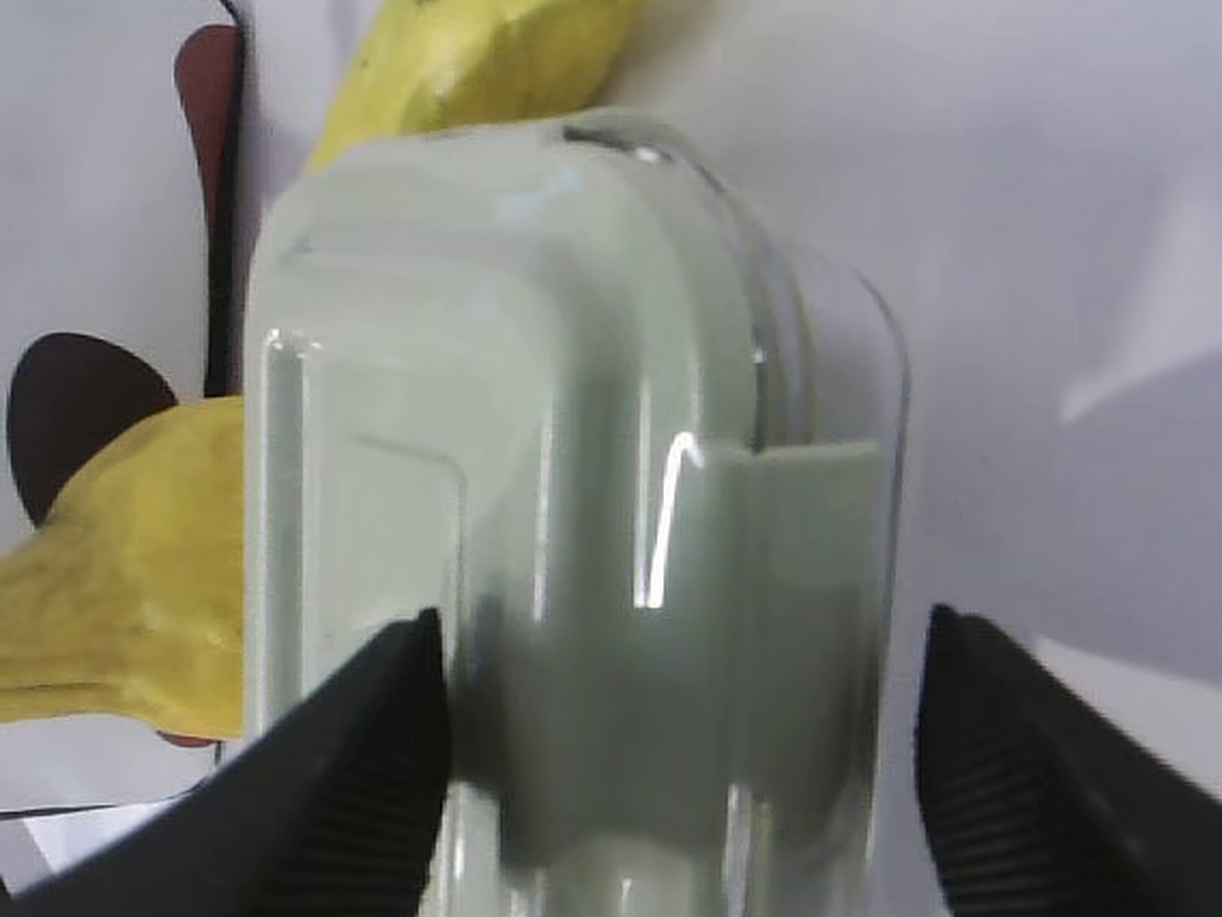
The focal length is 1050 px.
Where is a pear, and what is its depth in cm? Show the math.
Location: (121, 598)
Edge pixels: (121, 437), (121, 714)
Span in pixels = 714 - 437 = 277 px
True span ≈ 5.6 cm
Depth = focal length * true span / span in pixels = 1050 * 5.6 / 277 = 21.2 cm
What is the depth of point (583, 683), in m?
0.098
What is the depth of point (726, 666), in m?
0.095
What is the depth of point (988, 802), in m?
0.097
